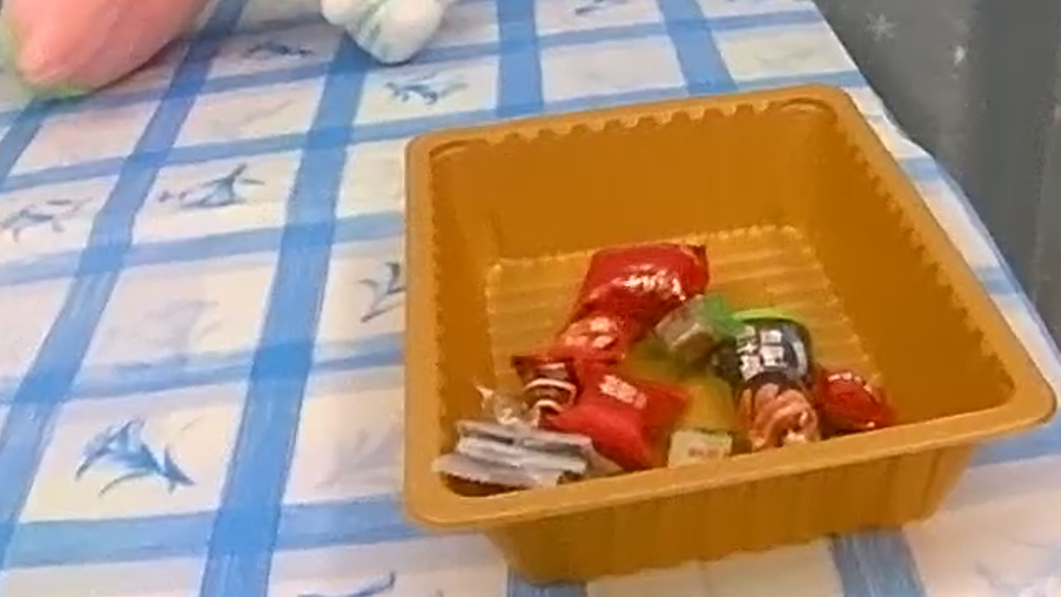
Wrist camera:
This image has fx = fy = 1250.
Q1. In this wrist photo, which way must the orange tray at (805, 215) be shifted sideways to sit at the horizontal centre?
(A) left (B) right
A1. (A) left

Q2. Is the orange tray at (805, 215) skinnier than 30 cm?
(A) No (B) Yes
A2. (B) Yes

